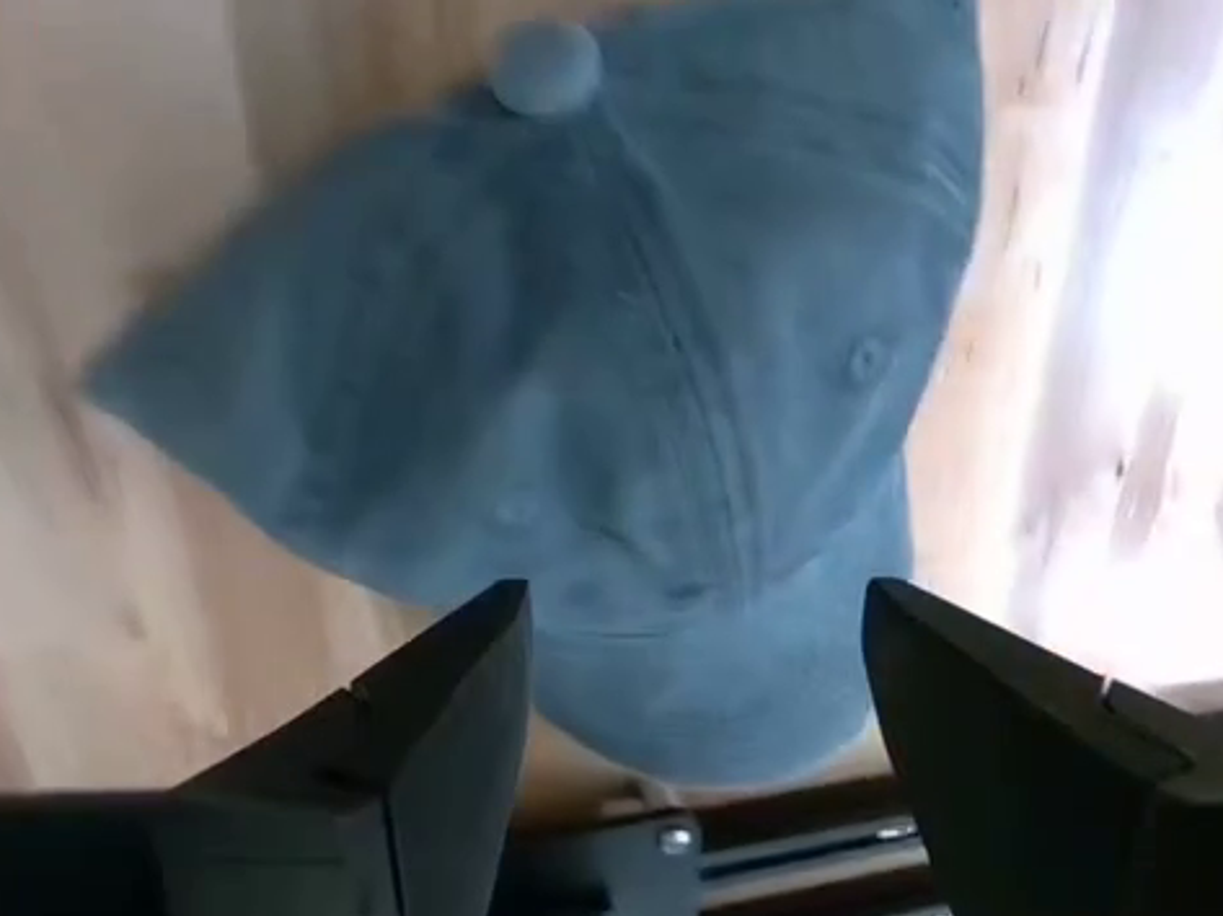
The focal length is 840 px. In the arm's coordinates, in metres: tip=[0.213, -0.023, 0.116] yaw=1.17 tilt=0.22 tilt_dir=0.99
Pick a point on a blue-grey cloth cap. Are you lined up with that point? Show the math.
Blue-grey cloth cap: pixel (619, 389)
Where the gripper would land: (604, 413)
Offset right in the picture ≈ 0.003 m
Offset up in the picture ≈ 0.006 m
Picture right, in the arm's axes = (cos(yaw), sin(yaw)) = (cos(1.17), sin(1.17)) = (0.390, 0.921)
Picture up, in the arm's axes = (-sin(yaw), cos(yaw)) = (-0.921, 0.390)
Move = offset right * picture right + offset up * picture up = 0.003 * (0.390, 0.921) + 0.006 * (-0.921, 0.390) = (-0.004, 0.005) m
New position = tip + move = (0.213, -0.023) + (-0.004, 0.005) = (0.209, -0.018) m
Length of the move = sqrt((-0.004)^2 + 0.005^2) = 0.006 m
Lined up (within 0.02 m)? 0.006 < 0.02, so yes
